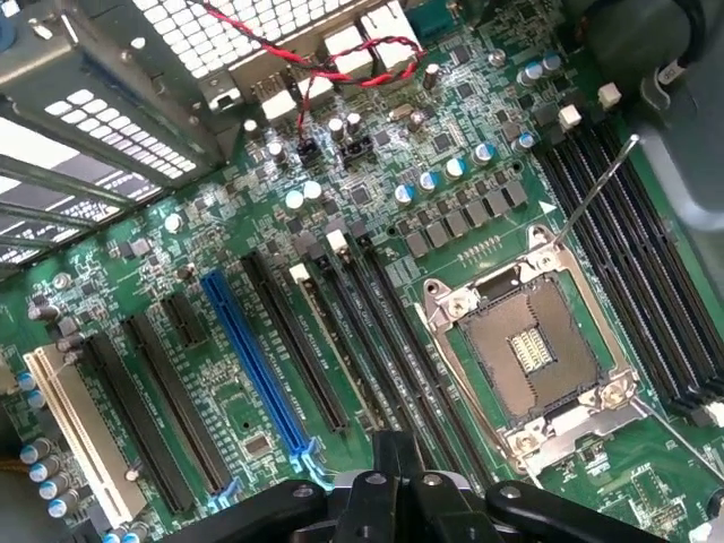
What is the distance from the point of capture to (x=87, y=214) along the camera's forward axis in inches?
7.55

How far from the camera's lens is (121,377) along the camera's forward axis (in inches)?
7.95

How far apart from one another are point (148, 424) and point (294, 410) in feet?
0.223

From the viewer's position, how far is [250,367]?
19.9 cm

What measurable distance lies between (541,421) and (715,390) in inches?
3.14

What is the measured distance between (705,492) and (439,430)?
0.133 metres

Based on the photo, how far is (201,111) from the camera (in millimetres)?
190

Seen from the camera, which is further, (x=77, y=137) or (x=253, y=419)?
(x=253, y=419)

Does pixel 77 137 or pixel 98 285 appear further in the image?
pixel 98 285

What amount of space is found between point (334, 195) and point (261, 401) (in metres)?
0.100

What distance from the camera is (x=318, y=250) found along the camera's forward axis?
0.624 feet

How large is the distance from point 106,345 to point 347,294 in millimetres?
113

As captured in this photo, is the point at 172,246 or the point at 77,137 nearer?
the point at 77,137

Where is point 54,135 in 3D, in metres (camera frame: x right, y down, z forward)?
(-0.087, -0.040, 0.124)

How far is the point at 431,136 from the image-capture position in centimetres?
21.0

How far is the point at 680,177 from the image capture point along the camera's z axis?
20.5 cm

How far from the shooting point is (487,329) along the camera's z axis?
0.209 meters

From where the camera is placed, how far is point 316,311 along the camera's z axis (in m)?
0.207

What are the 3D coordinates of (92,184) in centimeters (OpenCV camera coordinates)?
(-10.2, -3.5, 16.7)

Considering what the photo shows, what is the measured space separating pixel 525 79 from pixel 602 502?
205 mm

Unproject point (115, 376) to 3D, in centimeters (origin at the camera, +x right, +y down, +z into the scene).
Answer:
(-11.0, 4.5, 19.8)
